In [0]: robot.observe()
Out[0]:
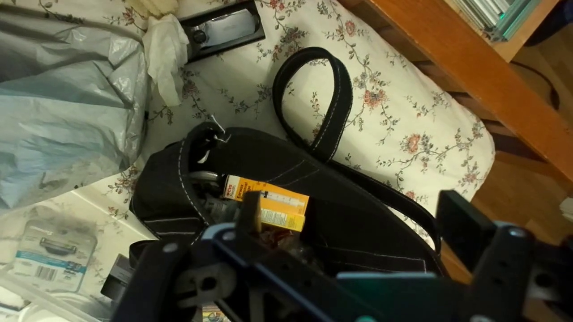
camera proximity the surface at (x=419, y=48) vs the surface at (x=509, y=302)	The surface at (x=509, y=302)
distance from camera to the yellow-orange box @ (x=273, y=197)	51.9 centimeters
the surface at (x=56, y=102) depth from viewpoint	36.4 centimeters
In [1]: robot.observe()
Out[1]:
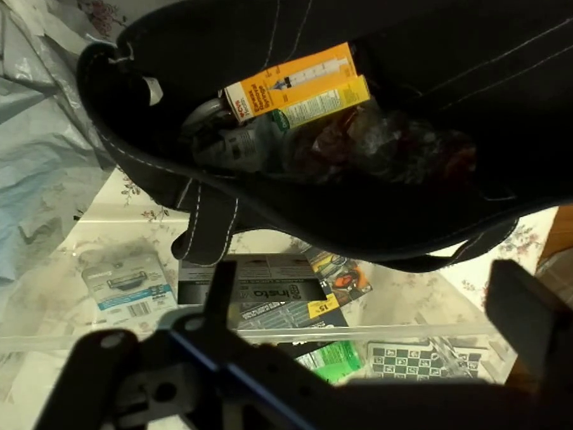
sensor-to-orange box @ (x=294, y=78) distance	47.8 centimeters
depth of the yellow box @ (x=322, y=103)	50.9 centimeters
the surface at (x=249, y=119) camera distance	52.6 centimeters
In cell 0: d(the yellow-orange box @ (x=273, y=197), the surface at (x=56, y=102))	30.4 centimeters
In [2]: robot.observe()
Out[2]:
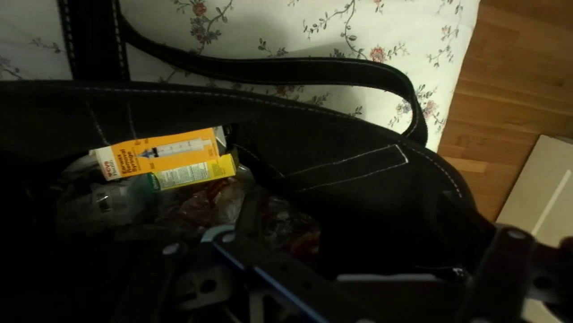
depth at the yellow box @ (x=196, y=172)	39.8 centimeters
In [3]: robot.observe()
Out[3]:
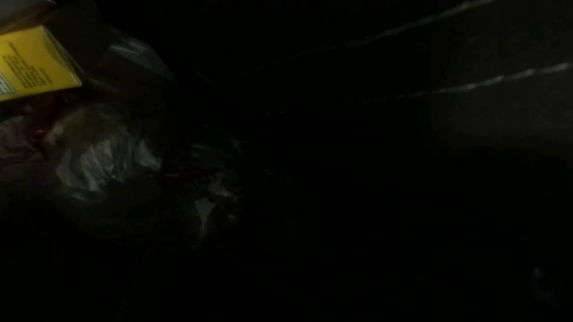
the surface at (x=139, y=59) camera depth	20.4 centimeters
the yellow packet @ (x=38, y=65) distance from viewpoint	15.4 centimeters
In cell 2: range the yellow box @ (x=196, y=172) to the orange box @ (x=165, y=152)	4.6 centimeters
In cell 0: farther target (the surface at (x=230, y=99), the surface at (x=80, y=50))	The surface at (x=230, y=99)
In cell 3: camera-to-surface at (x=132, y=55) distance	20.2 centimeters
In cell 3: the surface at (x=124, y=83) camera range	20.1 centimeters
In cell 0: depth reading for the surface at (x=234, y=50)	52.8 centimeters
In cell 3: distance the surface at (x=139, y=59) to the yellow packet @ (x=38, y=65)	5.9 centimeters
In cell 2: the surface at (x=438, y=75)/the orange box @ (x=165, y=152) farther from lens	The surface at (x=438, y=75)
